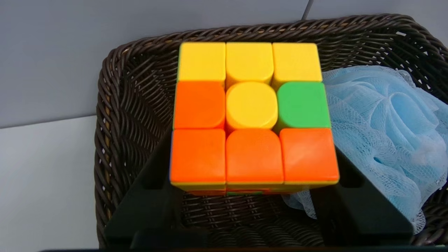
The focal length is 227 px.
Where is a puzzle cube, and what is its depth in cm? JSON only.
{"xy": [252, 115], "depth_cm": 8.3}
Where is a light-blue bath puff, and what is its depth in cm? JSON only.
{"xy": [385, 119], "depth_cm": 14.7}
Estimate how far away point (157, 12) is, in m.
0.179
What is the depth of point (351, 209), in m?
0.074
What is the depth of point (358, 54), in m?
0.241
